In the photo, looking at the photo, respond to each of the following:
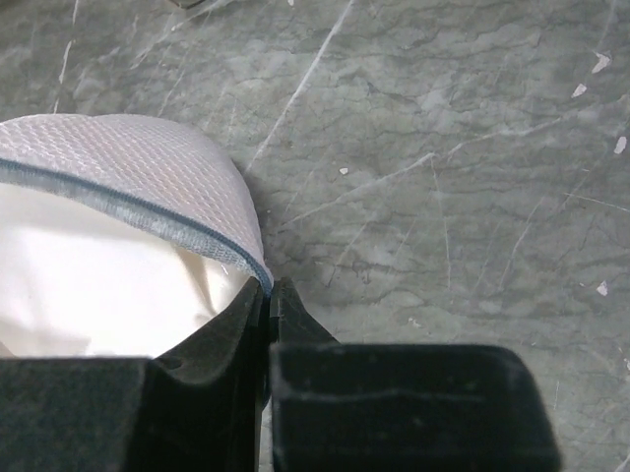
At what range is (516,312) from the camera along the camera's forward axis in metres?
0.210

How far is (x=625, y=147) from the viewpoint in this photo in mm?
204

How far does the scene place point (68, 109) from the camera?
28.3cm

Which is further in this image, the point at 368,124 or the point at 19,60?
the point at 19,60

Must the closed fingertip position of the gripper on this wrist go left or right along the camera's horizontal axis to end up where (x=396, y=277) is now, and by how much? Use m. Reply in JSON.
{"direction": "right", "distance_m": 0.057}

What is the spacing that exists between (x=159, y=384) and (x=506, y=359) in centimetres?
2.9

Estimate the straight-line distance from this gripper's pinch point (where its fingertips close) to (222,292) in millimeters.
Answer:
56

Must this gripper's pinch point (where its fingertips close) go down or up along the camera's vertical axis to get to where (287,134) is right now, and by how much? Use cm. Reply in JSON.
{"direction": "up", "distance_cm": 7.6}

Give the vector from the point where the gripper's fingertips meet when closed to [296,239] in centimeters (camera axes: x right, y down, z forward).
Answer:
(0.5, -1.6, 9.0)

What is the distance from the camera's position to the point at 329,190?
236 mm

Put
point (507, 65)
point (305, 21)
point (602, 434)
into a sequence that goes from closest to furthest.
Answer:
point (602, 434)
point (507, 65)
point (305, 21)

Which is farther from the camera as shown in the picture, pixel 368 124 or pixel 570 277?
pixel 368 124

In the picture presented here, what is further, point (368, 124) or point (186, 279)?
point (368, 124)

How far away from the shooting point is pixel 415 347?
0.035 metres

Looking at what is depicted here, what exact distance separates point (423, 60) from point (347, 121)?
5.0 cm

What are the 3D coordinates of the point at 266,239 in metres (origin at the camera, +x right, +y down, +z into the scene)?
(-0.028, 0.002, 0.243)

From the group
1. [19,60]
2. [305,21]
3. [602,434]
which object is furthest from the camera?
[19,60]

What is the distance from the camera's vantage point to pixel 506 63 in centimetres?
21.9

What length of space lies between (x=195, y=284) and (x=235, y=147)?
0.090 meters

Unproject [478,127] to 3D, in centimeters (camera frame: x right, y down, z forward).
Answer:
(8.2, -5.5, 22.0)

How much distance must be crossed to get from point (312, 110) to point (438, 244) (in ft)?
0.331

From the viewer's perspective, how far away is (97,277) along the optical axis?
0.696 feet

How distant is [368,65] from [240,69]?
7.7cm

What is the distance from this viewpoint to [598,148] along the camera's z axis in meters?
0.207

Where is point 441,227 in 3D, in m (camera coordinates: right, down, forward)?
(0.064, -0.004, 0.221)

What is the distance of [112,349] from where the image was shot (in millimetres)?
208

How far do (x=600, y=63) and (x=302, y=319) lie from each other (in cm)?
20.3
